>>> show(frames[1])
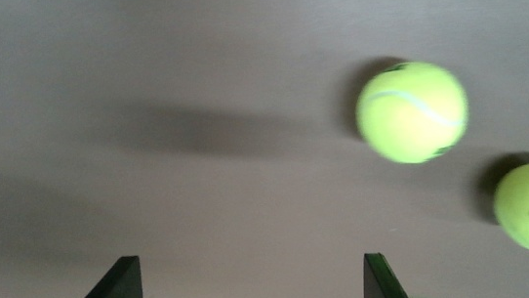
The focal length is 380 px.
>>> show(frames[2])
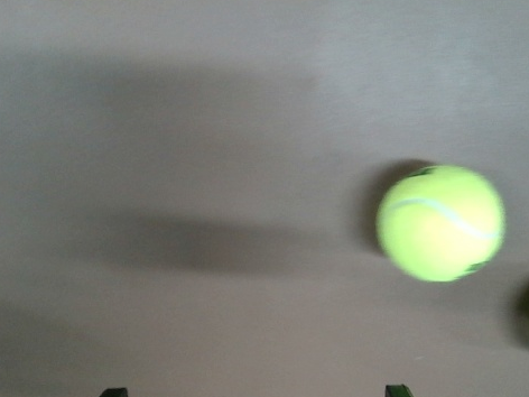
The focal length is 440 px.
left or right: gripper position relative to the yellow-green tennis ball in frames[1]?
left
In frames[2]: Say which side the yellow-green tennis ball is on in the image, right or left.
right
